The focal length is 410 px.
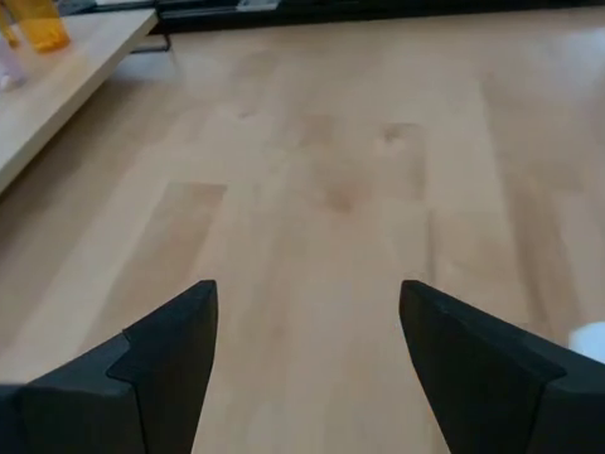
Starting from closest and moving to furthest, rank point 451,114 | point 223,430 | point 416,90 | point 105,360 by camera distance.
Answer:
point 105,360 < point 223,430 < point 451,114 < point 416,90

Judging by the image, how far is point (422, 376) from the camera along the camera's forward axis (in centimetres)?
9.5

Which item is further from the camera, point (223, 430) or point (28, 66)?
point (28, 66)

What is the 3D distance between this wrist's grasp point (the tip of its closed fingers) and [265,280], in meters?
0.13

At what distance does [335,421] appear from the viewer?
0.18m

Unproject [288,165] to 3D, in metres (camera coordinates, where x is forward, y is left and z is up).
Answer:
(0.309, 0.012, 0.046)

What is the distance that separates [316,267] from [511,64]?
0.27 m

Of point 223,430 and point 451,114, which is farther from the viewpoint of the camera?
point 451,114

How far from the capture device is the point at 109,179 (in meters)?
0.32

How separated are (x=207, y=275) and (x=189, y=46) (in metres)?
0.35

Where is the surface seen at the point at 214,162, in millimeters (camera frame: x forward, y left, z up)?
(322, 70, 52)

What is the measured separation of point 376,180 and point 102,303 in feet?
0.64

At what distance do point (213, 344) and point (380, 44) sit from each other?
0.41 m

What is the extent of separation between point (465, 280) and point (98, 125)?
34.6 centimetres

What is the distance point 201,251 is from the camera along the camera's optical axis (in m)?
0.26

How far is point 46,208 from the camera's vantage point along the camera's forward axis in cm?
30.3

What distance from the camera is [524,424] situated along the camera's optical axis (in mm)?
63

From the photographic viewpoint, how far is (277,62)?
1.394ft

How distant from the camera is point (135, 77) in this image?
0.44 meters

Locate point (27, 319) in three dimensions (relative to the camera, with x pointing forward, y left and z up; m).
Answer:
(0.234, 0.168, -0.057)

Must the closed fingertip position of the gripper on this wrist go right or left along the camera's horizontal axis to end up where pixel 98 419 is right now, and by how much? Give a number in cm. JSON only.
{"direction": "left", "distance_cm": 2.6}

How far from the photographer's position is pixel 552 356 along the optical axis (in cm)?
6.8

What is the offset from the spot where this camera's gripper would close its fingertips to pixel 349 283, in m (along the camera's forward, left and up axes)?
(0.124, -0.025, -0.011)

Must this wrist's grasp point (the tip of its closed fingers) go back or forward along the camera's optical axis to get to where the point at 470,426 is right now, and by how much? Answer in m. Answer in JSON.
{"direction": "back", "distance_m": 0.033}

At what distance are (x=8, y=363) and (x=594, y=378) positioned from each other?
0.27 meters

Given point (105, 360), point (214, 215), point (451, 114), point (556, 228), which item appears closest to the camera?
point (105, 360)

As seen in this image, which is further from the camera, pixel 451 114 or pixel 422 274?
pixel 451 114
